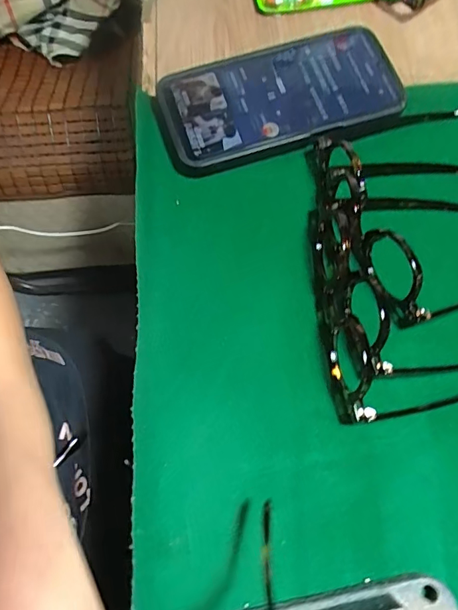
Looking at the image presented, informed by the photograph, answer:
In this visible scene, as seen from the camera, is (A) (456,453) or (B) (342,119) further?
(B) (342,119)

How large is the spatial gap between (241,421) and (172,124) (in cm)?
20.1

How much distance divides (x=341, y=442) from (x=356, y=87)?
24.1 cm

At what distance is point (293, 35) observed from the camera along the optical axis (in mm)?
360

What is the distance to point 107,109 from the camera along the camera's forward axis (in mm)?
800

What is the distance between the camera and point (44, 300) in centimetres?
104.5

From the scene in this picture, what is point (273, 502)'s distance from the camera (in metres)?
0.25

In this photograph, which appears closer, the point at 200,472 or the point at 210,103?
the point at 200,472

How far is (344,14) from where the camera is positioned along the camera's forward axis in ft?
1.24

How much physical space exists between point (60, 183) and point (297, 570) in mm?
781

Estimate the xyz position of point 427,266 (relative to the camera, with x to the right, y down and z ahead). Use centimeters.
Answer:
(13.9, -2.7, 31.9)

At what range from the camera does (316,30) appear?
1.183ft

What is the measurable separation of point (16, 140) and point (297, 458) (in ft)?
2.63

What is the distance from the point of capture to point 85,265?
0.98 meters

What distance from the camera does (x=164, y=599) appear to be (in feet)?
0.76

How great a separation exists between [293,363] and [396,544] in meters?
0.11

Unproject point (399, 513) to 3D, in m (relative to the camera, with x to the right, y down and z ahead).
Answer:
(0.091, 0.112, 0.244)

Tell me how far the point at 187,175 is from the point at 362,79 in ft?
0.47

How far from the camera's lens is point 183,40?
369 mm

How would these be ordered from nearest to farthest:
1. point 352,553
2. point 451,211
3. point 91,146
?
point 352,553, point 451,211, point 91,146

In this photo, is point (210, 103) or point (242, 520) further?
point (210, 103)

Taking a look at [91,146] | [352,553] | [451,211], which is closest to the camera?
[352,553]

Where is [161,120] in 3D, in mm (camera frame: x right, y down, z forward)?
(-47, -128, 317)
